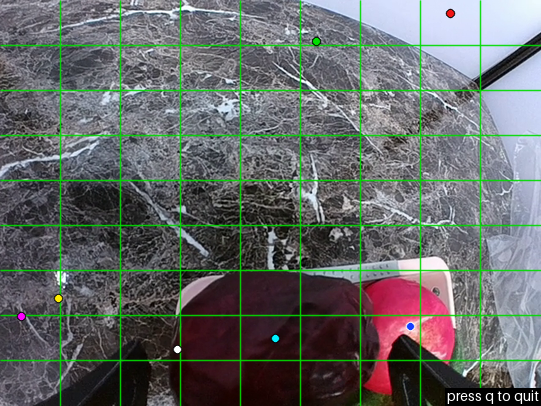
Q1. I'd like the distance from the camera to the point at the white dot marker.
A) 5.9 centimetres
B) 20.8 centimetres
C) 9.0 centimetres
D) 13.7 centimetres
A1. C)

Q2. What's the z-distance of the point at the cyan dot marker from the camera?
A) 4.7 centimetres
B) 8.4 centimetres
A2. B)

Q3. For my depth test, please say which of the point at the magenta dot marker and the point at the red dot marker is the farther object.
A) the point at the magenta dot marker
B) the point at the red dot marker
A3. B)

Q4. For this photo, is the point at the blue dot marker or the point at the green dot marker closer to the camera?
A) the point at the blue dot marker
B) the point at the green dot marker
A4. A)

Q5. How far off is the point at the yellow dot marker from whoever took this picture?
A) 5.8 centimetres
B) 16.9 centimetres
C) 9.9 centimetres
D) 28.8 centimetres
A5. B)

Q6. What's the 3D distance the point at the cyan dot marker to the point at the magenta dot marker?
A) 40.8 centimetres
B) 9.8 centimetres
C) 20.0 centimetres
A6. C)

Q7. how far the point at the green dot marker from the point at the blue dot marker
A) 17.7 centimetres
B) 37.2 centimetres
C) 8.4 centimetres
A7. B)

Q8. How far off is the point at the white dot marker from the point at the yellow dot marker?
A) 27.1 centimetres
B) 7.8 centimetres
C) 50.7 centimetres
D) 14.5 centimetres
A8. D)

